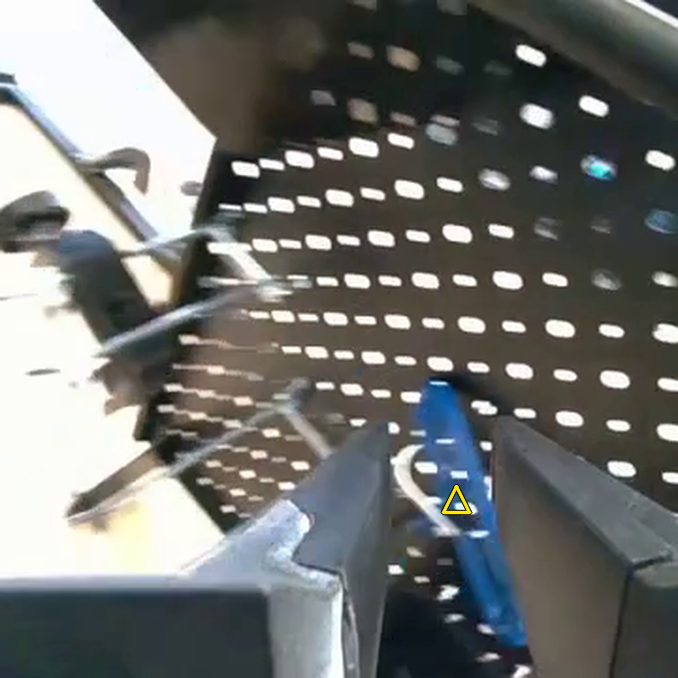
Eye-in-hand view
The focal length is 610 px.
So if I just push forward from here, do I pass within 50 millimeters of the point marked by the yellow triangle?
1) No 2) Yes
1
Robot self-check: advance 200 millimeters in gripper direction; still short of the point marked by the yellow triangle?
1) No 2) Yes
1
